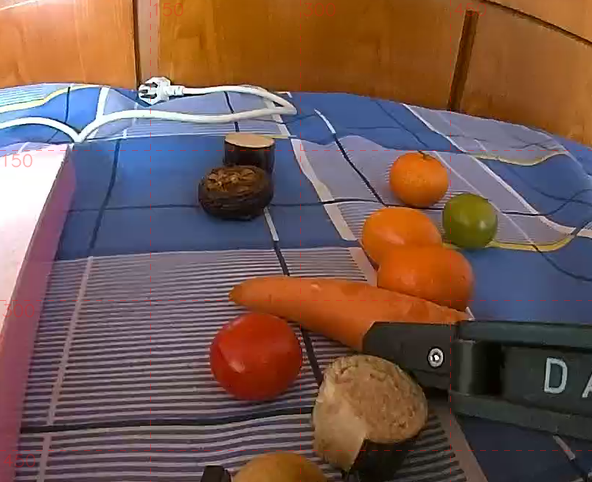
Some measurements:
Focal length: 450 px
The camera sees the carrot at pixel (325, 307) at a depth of 6.6 inches.
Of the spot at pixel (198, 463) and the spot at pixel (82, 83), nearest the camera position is the spot at pixel (198, 463).
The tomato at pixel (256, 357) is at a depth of 5.4 inches.
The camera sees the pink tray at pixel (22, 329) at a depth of 5.5 inches.
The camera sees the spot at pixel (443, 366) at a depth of 4.6 inches.
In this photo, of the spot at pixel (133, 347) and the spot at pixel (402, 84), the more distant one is the spot at pixel (402, 84).
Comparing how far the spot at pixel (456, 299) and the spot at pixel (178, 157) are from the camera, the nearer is the spot at pixel (456, 299).
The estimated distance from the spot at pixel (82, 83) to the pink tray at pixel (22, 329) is 16.1 inches.
